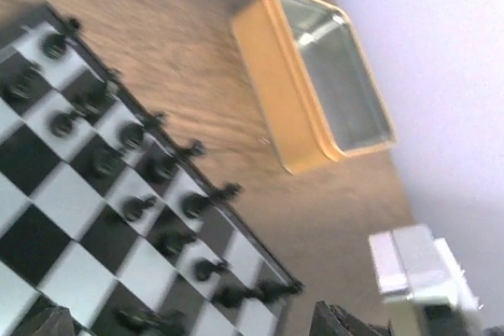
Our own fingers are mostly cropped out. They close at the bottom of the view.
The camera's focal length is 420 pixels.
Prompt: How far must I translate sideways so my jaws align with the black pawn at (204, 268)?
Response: Right by 0.8 cm

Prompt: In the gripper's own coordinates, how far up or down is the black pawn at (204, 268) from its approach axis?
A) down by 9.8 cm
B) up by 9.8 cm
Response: A)

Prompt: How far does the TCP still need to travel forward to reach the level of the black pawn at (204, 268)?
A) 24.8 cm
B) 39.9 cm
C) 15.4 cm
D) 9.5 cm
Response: C)

